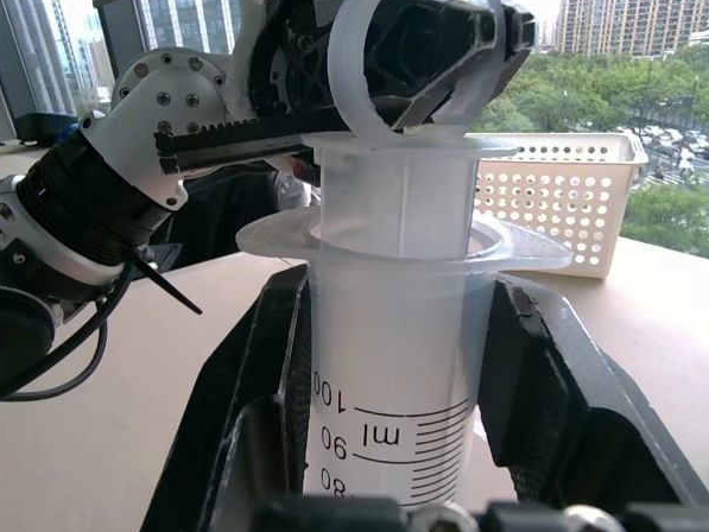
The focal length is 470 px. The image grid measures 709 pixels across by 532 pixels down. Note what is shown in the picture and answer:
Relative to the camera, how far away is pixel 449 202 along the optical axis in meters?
0.08

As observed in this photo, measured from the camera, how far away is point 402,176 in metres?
0.08

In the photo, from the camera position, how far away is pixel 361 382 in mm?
86

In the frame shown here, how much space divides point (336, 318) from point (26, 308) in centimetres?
17.3

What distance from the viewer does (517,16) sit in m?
0.08

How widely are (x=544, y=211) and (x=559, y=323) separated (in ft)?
1.48

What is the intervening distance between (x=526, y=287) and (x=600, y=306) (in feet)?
1.25

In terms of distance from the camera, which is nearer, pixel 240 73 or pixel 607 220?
pixel 240 73

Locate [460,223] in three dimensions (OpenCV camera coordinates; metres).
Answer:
(0.018, -0.007, 0.080)

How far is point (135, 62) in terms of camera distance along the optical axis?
0.655 feet

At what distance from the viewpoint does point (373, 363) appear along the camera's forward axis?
84mm

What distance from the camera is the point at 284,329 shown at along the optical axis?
7.3 cm

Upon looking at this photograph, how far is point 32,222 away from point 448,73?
7.76 inches

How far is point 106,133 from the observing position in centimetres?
19.9

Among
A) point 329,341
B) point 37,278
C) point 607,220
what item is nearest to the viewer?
point 329,341

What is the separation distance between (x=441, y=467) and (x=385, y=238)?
4.7 cm

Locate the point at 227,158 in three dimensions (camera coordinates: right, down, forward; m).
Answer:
(-0.034, -0.029, 0.124)

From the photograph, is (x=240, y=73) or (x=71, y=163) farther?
(x=71, y=163)

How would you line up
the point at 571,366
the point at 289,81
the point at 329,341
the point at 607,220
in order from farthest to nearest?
the point at 607,220, the point at 289,81, the point at 329,341, the point at 571,366

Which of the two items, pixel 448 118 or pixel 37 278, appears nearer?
pixel 448 118

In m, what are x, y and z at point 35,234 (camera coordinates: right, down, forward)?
(-0.137, -0.014, 0.198)

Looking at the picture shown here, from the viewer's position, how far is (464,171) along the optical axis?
0.08 metres
